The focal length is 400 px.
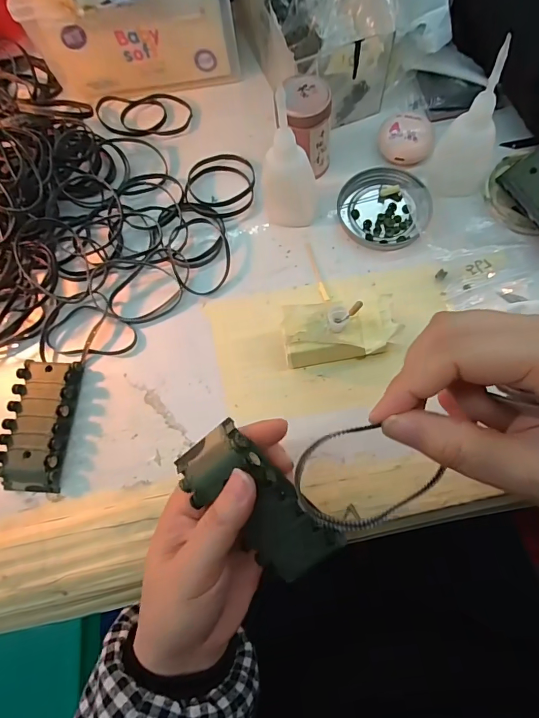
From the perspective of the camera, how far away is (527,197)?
1.053ft

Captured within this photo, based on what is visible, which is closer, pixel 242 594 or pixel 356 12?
pixel 242 594

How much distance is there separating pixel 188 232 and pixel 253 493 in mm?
251

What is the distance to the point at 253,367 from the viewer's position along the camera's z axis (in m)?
0.319

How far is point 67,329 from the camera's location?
34.9 cm

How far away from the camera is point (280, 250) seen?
0.355m

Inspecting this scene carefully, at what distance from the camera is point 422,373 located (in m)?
0.152

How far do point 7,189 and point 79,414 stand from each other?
178mm

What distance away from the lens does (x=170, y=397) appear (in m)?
0.319

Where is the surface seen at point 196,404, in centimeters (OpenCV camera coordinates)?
(-5.5, 3.7, 31.3)

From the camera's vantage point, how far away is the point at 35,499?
11.97 inches

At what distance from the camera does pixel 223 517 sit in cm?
19.7

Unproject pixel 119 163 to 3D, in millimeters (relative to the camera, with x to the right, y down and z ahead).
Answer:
(-139, -181, 405)

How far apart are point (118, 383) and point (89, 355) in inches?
1.33

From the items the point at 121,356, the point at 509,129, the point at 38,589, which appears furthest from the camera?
the point at 509,129

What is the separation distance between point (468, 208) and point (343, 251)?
0.367ft

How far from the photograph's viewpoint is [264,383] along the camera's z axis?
1.031 feet

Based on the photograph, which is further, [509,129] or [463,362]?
[509,129]

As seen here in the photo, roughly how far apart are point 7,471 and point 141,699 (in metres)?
0.185

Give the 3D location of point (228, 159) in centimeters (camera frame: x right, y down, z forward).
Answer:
(-3.6, -18.2, 39.1)

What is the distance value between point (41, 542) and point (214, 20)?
0.449 meters

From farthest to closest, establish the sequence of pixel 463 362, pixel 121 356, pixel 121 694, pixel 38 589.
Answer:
pixel 121 356
pixel 38 589
pixel 121 694
pixel 463 362

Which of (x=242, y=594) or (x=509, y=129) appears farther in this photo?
(x=509, y=129)
